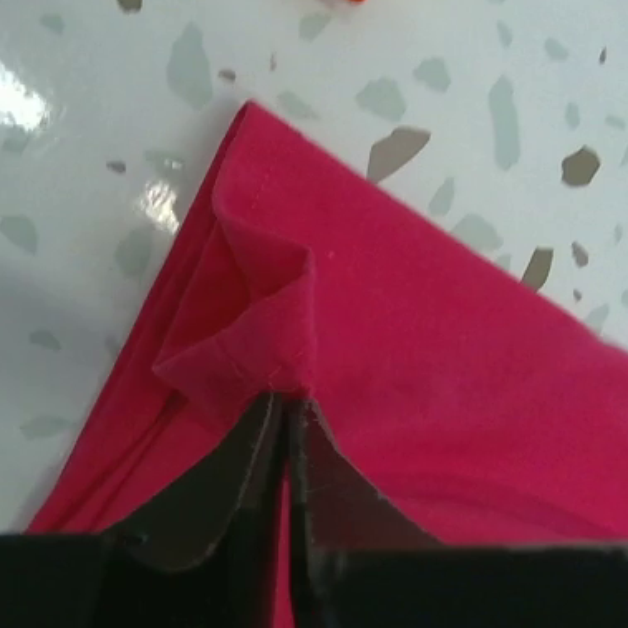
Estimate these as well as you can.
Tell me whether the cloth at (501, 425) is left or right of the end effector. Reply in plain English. Should be right.
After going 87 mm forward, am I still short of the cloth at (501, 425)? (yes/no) no
